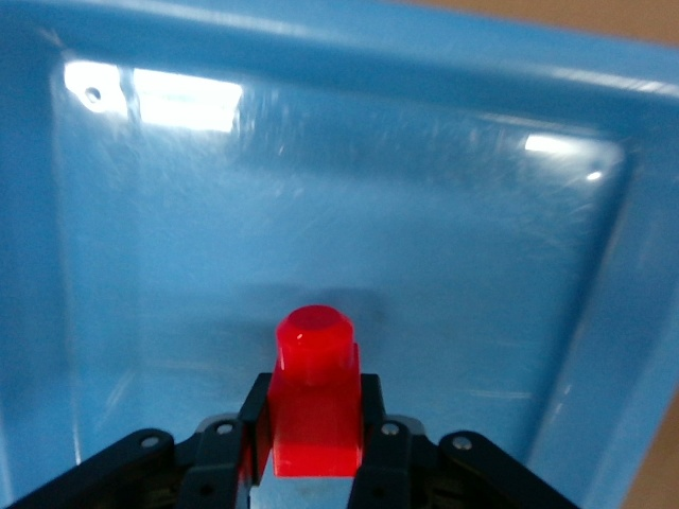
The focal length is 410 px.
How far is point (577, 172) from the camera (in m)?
0.155
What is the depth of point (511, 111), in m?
0.143
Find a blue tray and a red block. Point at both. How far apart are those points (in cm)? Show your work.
Blue tray: pixel (453, 179), depth ≈ 15.5 cm
Red block: pixel (314, 391), depth ≈ 13.4 cm
Gap in the image plane ≈ 8.9 cm
Depth gap = 15.5 - 13.4 = 2.1 cm
Straight-line distance = √(gap in the image plane² + depth gap²) = √(8.9² + 2.1²) = 9.1 cm
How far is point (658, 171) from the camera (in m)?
0.147
